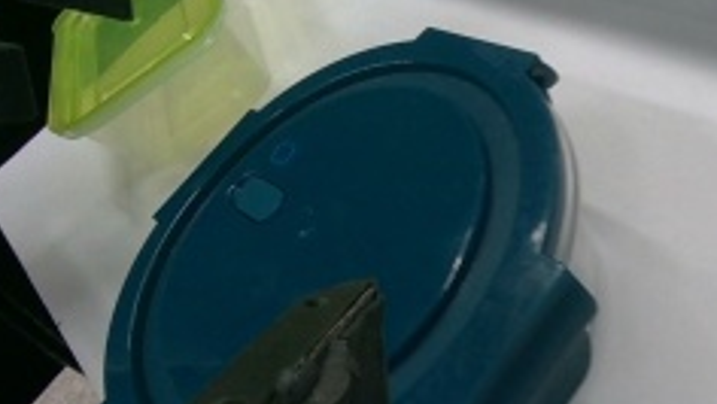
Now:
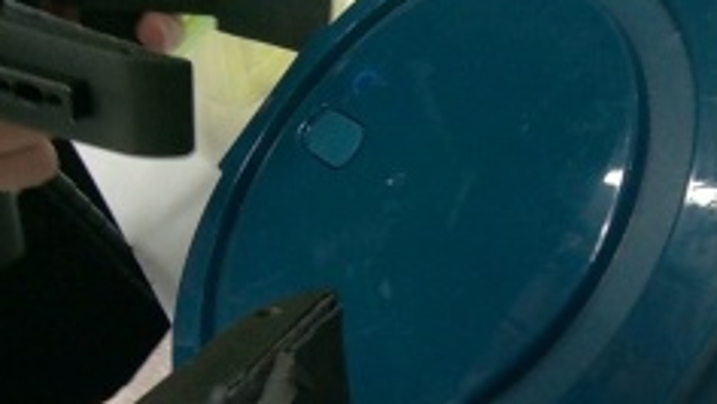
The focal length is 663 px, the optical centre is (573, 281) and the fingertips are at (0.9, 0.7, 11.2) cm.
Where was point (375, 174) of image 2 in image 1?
[290, 228]
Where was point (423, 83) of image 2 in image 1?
[332, 161]
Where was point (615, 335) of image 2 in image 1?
[457, 341]
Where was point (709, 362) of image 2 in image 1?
[519, 354]
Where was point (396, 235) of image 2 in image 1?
[306, 274]
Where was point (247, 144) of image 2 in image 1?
[181, 200]
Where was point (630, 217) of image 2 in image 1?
[473, 261]
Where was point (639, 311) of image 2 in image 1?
[475, 324]
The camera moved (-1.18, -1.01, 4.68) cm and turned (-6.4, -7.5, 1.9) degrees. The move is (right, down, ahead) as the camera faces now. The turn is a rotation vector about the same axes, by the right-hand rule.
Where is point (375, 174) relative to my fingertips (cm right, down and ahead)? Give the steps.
Match in image 1: (290, 228)
Lens distortion: small, but the shift is too small to rely on once the turn is undone
Estimated depth ≈ 14.1 cm
Right of the camera = (x - centre x) × depth / focal length = (375 - 573) × 14.1 / 663 = -4.2 cm
Down from the camera = (y - centre y) × depth / focal length = (174 - 281) × 14.1 / 663 = -2.3 cm
Offset = (right, down, depth) - fingertips = (-4.2, -2.3, 14.1) - (0.9, 0.7, 11.2) = (-5.1, -3.0, 2.9) cm
Between the fingers? no
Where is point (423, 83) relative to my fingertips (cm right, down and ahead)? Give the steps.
Match in image 1: (332, 161)
Lens distortion: small, but the shift is too small to rely on once the turn is undone
Estimated depth ≈ 14.4 cm
Right of the camera = (x - centre x) × depth / focal length = (423 - 573) × 14.4 / 663 = -3.3 cm
Down from the camera = (y - centre y) × depth / focal length = (83 - 281) × 14.4 / 663 = -4.3 cm
Offset = (right, down, depth) - fingertips = (-3.3, -4.3, 14.4) - (0.9, 0.7, 11.2) = (-4.2, -5.0, 3.2) cm
Between the fingers? no
